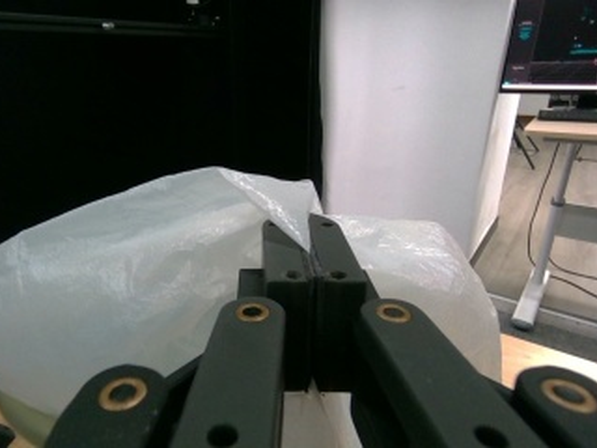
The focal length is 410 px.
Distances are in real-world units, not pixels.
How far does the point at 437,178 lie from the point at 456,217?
192 mm

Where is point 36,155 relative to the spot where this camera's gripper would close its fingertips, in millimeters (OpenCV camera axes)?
(-705, -192, 914)

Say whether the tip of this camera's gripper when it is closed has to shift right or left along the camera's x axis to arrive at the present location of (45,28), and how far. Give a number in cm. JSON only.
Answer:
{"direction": "left", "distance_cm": 62.2}

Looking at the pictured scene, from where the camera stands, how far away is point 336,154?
200.1cm

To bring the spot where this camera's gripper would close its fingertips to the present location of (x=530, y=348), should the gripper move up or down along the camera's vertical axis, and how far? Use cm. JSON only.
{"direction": "down", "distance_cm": 14.1}

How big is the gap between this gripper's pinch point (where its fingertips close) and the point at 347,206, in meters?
1.98

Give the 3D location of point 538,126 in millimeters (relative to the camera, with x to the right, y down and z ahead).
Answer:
(773, -318, 1385)

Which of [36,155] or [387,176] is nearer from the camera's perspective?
[36,155]

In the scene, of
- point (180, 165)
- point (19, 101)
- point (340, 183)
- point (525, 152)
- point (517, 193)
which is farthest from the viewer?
point (525, 152)

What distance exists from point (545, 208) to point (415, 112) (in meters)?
1.51

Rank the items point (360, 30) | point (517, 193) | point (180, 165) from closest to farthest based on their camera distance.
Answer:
point (180, 165) → point (360, 30) → point (517, 193)

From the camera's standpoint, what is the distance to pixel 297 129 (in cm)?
151.9

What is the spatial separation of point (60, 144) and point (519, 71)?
1.62 metres

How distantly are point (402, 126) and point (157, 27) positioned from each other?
1.08 metres

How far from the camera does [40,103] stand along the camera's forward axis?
3.276ft

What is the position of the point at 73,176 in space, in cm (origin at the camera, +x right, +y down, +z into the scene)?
(-65.3, -13.8, 111.8)

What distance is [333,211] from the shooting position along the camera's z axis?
6.959ft

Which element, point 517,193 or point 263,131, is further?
point 517,193

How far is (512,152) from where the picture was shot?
417.3cm

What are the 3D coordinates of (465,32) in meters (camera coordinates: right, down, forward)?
(0.627, -0.723, 1.588)

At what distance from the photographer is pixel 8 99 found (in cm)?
94.0

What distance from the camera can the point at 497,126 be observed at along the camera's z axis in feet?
5.85

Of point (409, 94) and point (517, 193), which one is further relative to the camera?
point (517, 193)

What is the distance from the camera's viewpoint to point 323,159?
205.0 cm

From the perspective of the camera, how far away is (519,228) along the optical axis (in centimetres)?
246.7

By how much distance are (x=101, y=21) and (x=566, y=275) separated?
214.0 cm

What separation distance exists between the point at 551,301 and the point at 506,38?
1060 mm
